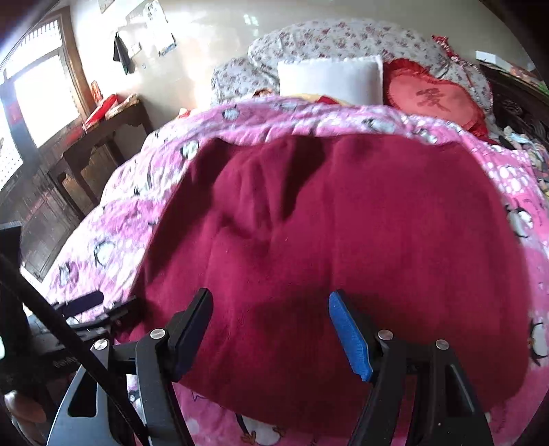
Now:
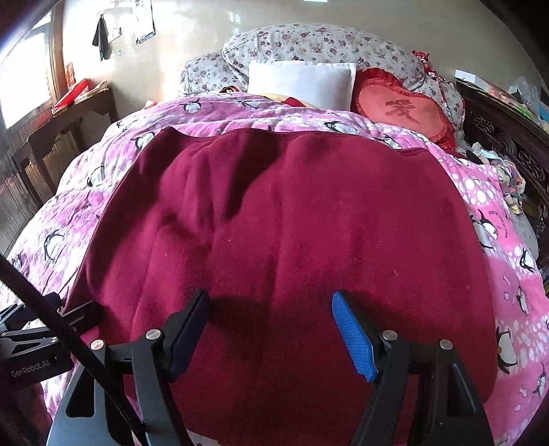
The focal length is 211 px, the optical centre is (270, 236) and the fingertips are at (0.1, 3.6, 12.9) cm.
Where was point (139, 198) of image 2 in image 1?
[194, 204]
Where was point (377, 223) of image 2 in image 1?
[420, 218]
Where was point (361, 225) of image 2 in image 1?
[406, 221]
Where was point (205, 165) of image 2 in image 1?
[257, 171]
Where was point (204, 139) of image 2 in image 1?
[252, 146]
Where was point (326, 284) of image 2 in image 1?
[377, 277]
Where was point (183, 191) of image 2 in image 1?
[238, 196]
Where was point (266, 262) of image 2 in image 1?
[321, 259]
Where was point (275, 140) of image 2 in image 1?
[321, 144]
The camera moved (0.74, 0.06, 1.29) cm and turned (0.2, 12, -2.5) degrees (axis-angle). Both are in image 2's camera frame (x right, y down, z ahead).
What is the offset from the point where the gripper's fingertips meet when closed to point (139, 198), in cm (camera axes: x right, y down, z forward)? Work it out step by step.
In image 1: (194, 204)
Lens distortion: too large to triangulate
Depth ≈ 17.7 cm
Right of the camera ≈ -12.9 cm
Down from the camera ≈ -3.8 cm
From the fingertips = (right, down, depth) - fingertips = (-12.9, -3.8, 17.7) - (0.1, 3.6, 12.9) = (-13.0, -7.4, 4.8) cm
If I closed now, would that point be between the fingertips? no
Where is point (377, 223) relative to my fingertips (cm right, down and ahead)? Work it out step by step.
In image 1: (420, 218)
Lens distortion: too large to triangulate
Depth ≈ 12.8 cm
Right of the camera ≈ 7.1 cm
Down from the camera ≈ -0.9 cm
From the fingertips = (right, down, depth) - fingertips = (7.1, -0.9, 12.8) - (0.1, 3.6, 12.9) = (7.0, -4.5, -0.1) cm
If I closed now, would that point be between the fingertips? no
